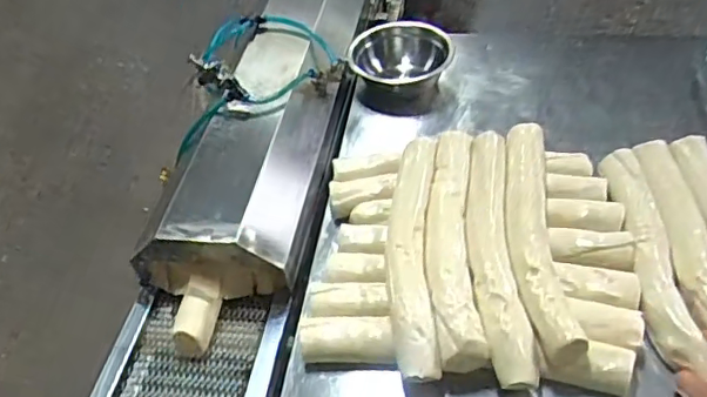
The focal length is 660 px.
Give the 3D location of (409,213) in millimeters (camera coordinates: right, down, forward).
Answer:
(70, 18, 825)

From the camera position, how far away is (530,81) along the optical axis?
1113mm

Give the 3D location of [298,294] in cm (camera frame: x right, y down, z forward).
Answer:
(-7.1, 12.5, 85.8)

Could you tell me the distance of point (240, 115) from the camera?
956 mm

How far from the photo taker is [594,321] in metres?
0.724

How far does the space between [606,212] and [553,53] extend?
454mm

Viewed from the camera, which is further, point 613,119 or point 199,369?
point 613,119

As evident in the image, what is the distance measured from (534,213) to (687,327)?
21.4cm

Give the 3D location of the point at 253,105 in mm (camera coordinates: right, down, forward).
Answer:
(-146, -135, 954)

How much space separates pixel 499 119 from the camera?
1.042 metres

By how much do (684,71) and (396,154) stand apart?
0.481 m

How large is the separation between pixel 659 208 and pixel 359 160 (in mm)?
402

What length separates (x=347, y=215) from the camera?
91.1 centimetres

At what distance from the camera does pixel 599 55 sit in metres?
1.118

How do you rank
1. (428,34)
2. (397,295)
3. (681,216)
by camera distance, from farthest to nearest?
(428,34) → (681,216) → (397,295)

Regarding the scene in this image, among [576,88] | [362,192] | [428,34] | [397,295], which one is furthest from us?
[428,34]

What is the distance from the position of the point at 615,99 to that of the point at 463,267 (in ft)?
1.370

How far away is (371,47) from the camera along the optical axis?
1.138 metres

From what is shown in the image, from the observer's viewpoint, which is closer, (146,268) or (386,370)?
(386,370)

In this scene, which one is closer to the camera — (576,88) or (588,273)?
(588,273)

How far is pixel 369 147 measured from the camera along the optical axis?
984 mm

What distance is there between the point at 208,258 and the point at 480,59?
2.074ft

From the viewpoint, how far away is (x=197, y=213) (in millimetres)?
820
